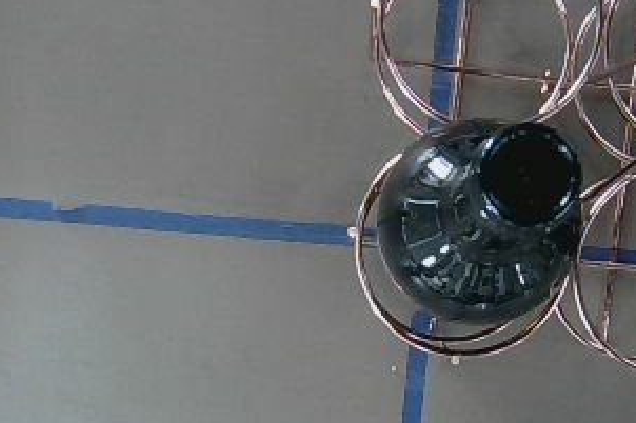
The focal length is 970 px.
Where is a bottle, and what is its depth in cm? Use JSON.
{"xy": [477, 203], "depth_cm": 24.9}
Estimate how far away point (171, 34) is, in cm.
48.0
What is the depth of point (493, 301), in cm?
33.0
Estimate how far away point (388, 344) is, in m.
0.500
